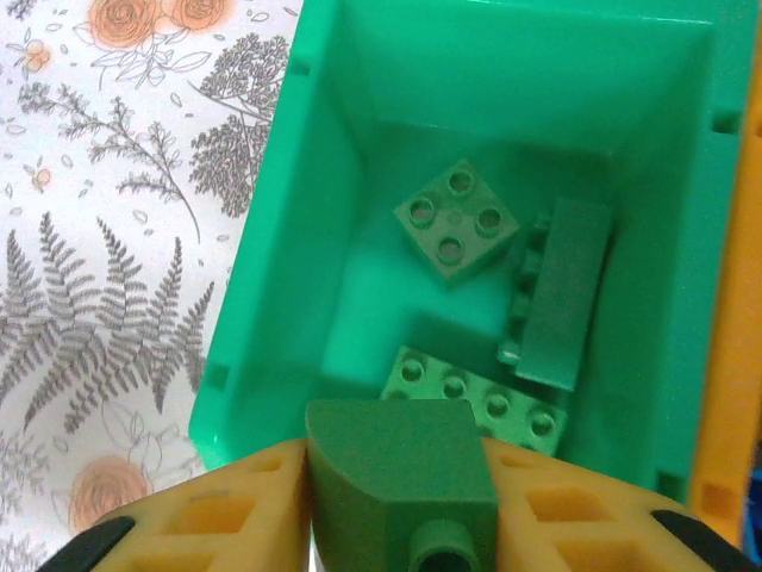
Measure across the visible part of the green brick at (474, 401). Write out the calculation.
Physical size ≈ 6.3 cm
Edges: (391, 371), (561, 433)
Apparent size = √((561 - 391)² + (433 - 371)²) = 181 px
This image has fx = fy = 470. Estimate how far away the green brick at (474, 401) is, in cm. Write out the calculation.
Depth = focal length · physical size / apparent size = 470 · 6.3 / 181 = 16.4 cm
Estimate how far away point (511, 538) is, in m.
0.061
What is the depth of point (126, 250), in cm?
21.8
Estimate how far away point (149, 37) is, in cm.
23.3
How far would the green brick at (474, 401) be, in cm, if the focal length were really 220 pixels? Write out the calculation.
Depth = focal length · physical size / apparent size = 220 · 6.3 / 181 = 7.7 cm
